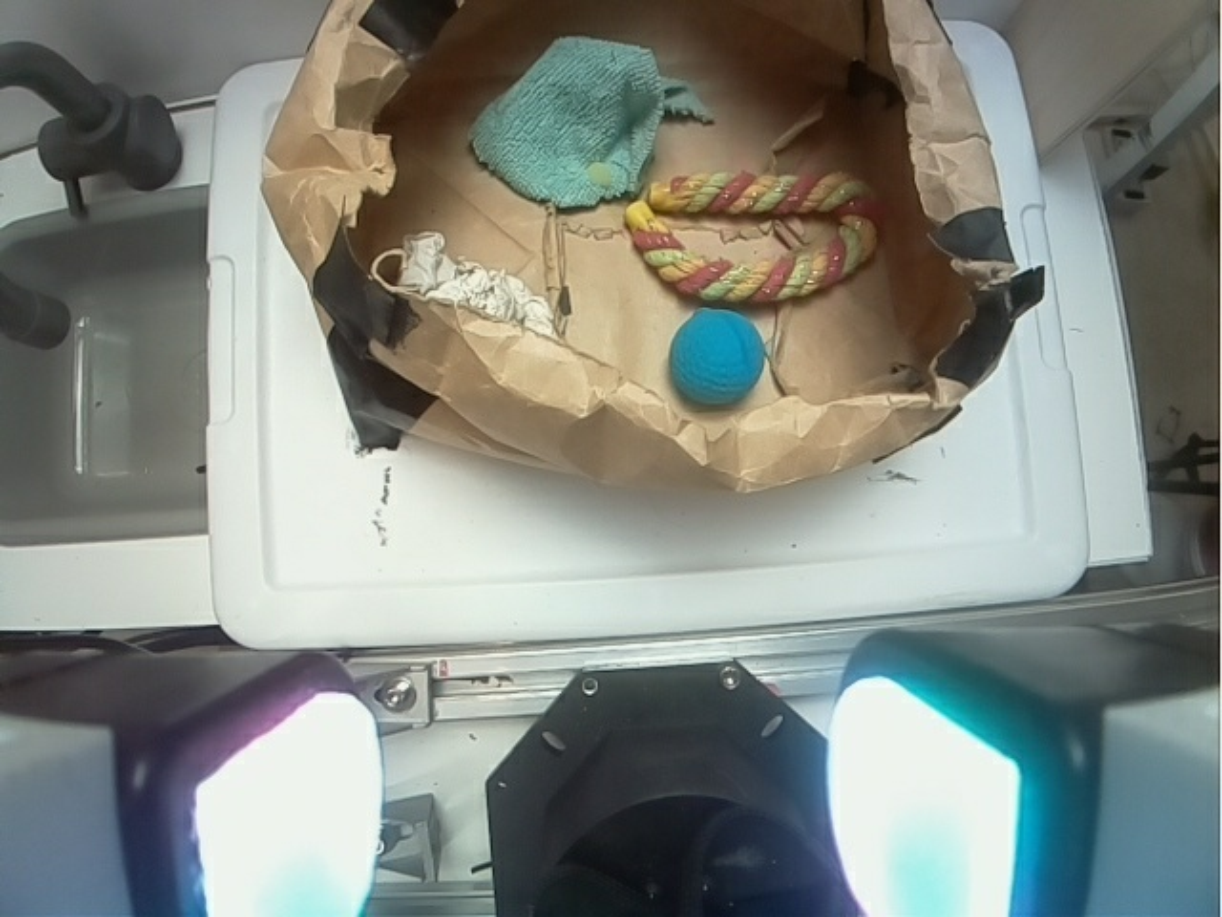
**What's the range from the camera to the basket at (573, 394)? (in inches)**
7.2 in

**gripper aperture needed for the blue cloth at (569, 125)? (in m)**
0.082 m

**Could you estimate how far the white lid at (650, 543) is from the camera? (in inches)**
11.1 in

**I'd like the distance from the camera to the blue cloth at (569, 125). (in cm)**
27.7 cm

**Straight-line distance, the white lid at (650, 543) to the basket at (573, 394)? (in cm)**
11.8 cm

